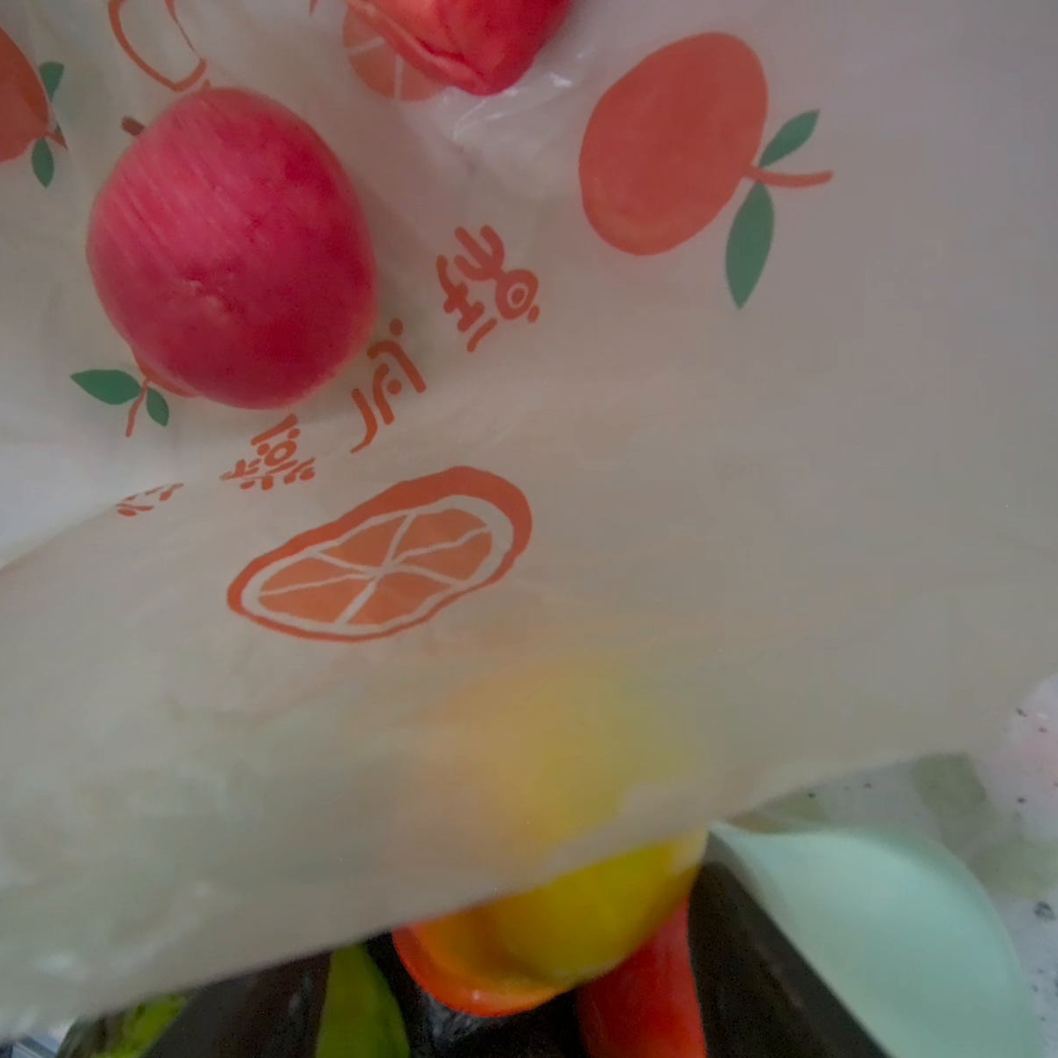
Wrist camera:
Input: How wide should I open the fingers to get around the wrinkled red fruit at (230, 255)?
Output: The physical width of the wrinkled red fruit at (230, 255) comes out to 5.8 cm.
